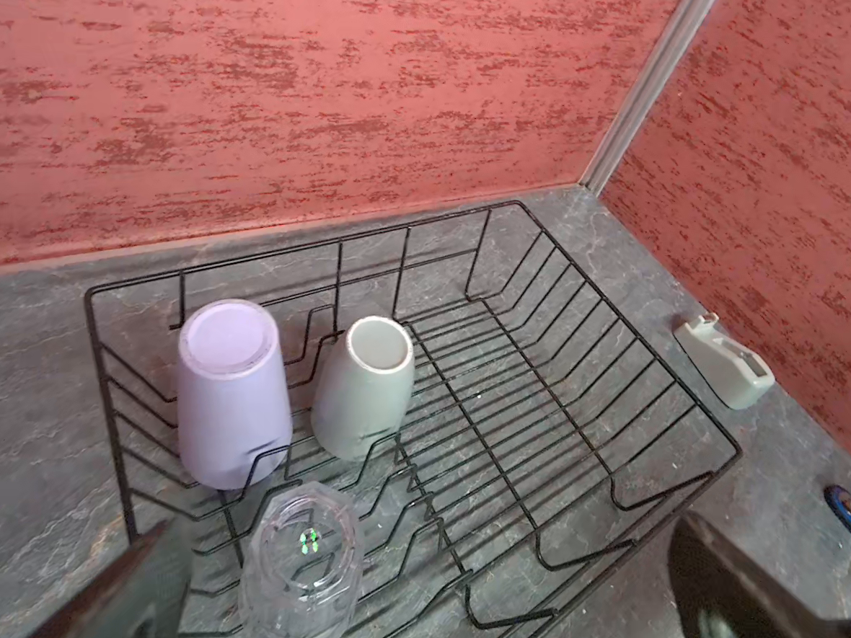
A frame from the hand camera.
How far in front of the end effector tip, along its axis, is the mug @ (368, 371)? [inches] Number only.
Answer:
8.8
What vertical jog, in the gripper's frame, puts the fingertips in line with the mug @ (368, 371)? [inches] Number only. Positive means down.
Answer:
5.5
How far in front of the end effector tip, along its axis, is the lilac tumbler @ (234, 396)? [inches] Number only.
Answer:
7.0
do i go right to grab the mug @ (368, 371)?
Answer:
no
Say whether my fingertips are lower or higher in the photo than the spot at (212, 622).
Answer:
higher
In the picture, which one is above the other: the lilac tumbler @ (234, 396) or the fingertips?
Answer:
the lilac tumbler @ (234, 396)
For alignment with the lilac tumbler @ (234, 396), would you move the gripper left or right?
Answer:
left
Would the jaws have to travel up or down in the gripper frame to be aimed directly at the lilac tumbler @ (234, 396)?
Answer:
down
